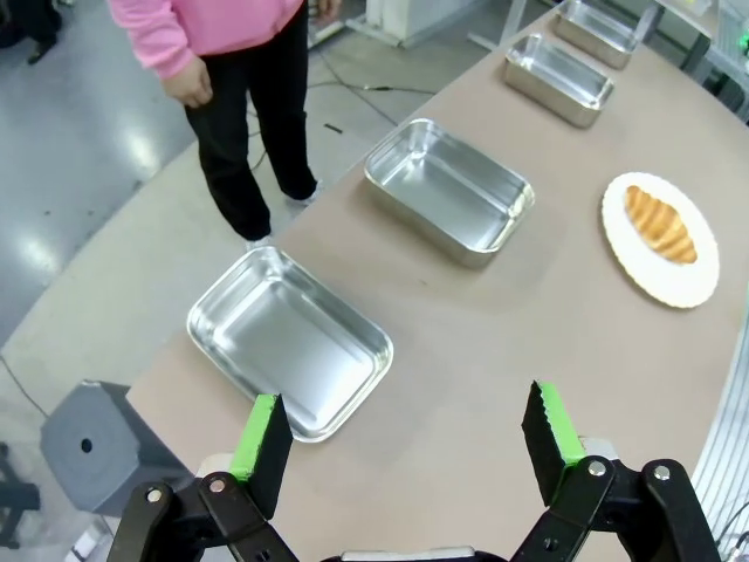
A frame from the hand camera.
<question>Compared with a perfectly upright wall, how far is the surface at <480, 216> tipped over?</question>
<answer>about 88°</answer>
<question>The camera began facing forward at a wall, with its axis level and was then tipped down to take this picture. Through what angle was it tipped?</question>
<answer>about 65°</answer>
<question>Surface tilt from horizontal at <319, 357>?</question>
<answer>about 0°</answer>
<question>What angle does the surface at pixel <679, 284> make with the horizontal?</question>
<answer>about 5°</answer>
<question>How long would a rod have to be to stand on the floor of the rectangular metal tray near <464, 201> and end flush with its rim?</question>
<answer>about 0.052 meters</answer>
